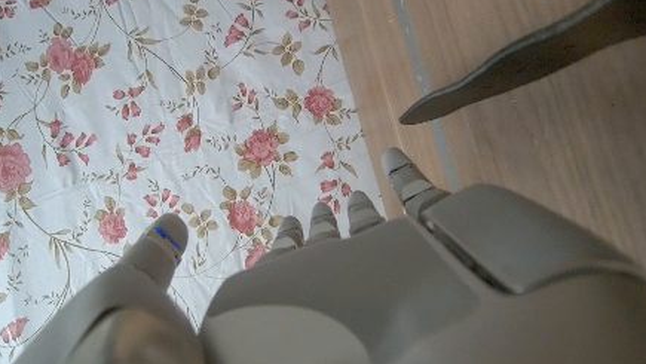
The point at (293, 134) has a depth from the camera of 54 centimeters.
In this image, the depth of the point at (348, 104) is roughly 55 centimeters.
The distance between the lens and the point at (128, 207) is 52 centimeters.
